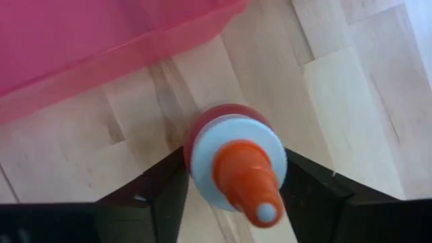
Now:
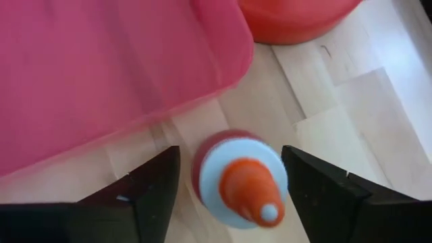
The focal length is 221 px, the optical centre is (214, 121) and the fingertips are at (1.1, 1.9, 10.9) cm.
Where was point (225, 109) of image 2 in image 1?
[231, 55]
